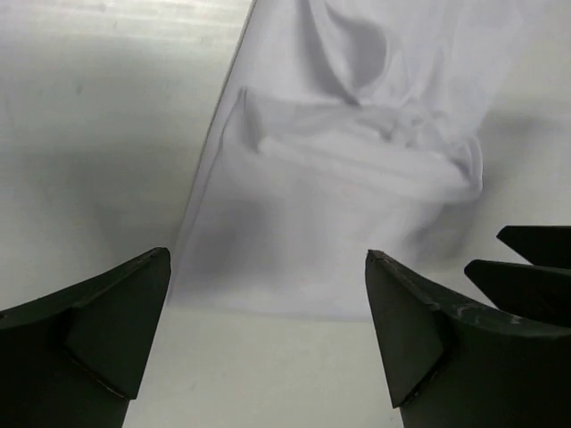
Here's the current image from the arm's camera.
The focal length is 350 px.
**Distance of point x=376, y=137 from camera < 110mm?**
Nope

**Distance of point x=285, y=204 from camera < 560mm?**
Yep

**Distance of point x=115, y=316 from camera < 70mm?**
Nope

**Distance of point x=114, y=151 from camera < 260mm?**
Yep

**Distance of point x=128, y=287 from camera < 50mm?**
Nope

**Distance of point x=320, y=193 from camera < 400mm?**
Yep

